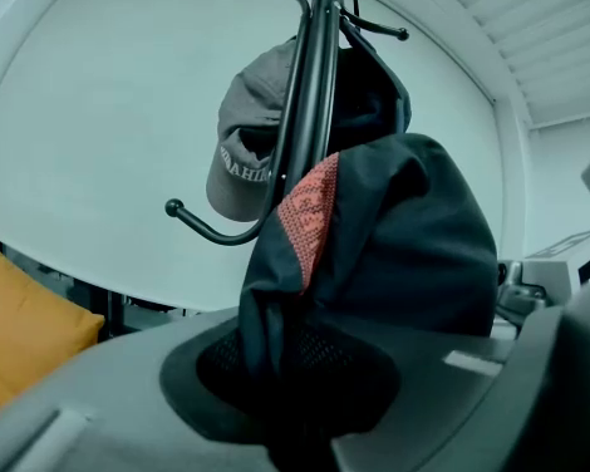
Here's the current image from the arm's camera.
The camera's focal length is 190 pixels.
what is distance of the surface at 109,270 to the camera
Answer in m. 0.399
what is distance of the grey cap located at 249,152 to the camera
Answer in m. 0.184
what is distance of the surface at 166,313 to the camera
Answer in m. 0.950
